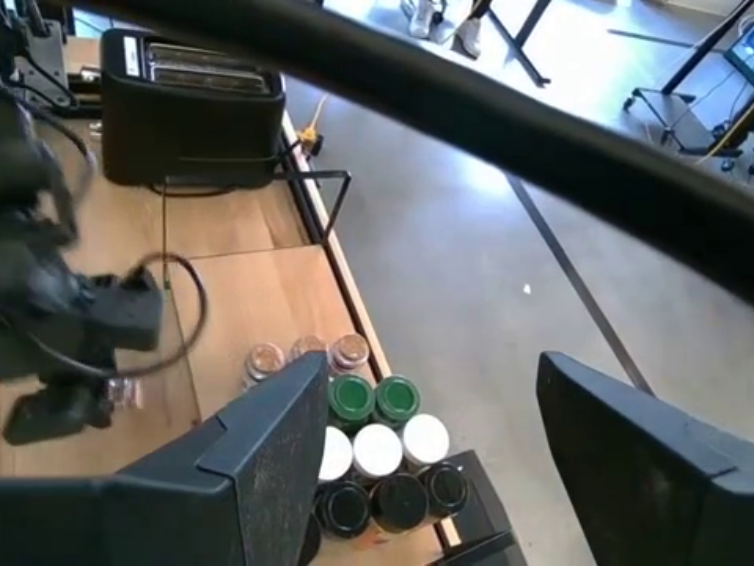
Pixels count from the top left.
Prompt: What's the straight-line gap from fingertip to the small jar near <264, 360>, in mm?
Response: approximately 419 millimeters

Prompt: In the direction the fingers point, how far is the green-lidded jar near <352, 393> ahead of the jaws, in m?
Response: approximately 0.305 meters

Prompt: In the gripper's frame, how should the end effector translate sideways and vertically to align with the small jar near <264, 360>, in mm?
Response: 133 millimeters left / 191 millimeters down

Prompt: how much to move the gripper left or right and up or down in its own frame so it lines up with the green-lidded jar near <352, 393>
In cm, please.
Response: 4.4 centimeters left / 20.1 centimeters down

